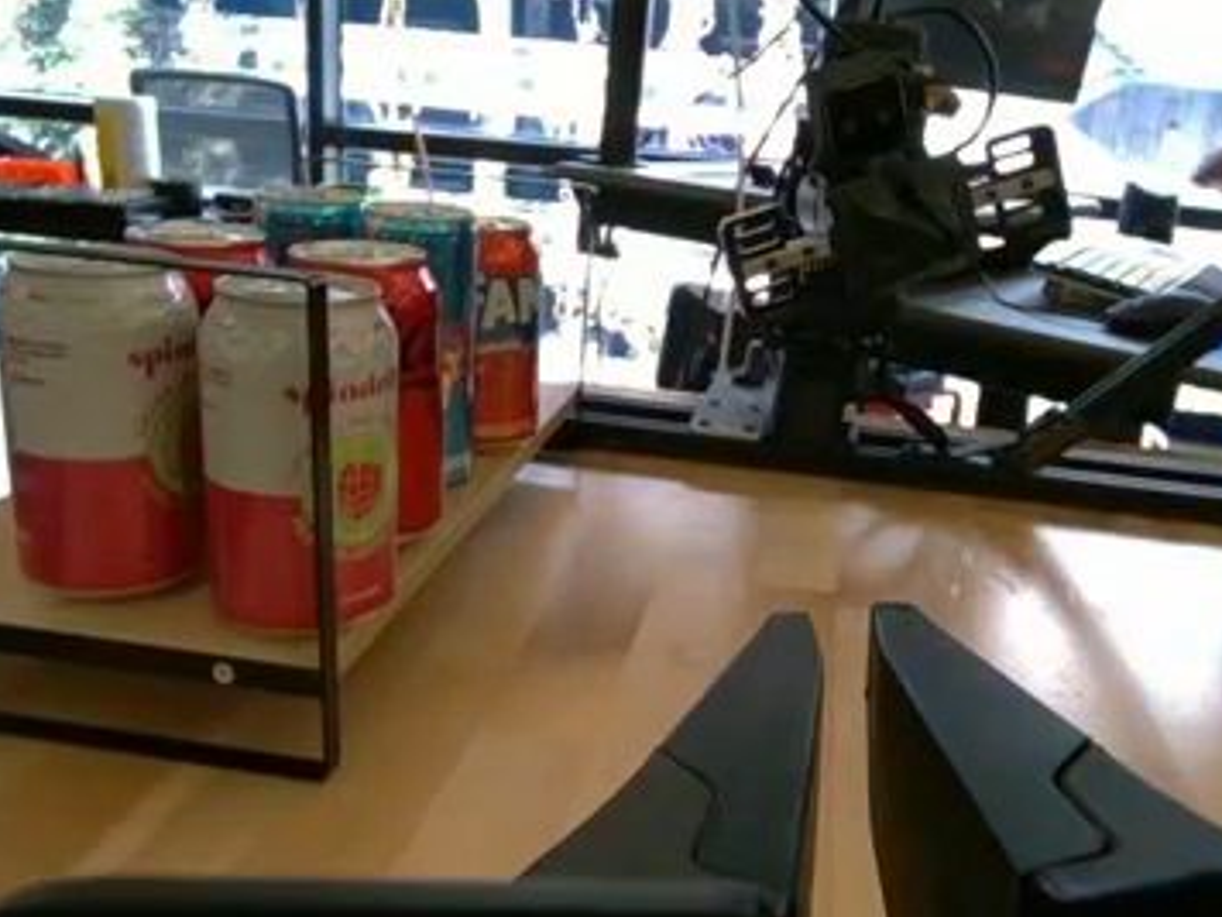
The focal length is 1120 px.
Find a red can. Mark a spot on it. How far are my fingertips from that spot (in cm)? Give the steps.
Where the fingertips would meet: at (816, 655), depth ≈ 11.0 cm
Red can: at (509, 262), depth ≈ 57.6 cm
Forward = object depth − fingertip depth = 57.6 − 11.0 = 46.6 cm
Right of the fingertips ≈ -11.6 cm
Down from the fingertips ≈ -12.2 cm
Distance = √(forward² + right² + down²) = √(46.6² + (-11.6)² + (-12.2)²) = 49.5 cm
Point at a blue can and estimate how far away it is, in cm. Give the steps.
Location: (303, 211)
Edges: (262, 224), (362, 224)
Span in pixels = 362 − 262 = 100 px
True span ≈ 4.0 cm
Distance = focal length × true span ÷ span in pixels = 1120 × 4.0 ÷ 100 = 44.8 cm
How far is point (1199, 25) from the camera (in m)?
3.33
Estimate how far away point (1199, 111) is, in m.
3.39
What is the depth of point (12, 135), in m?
2.42
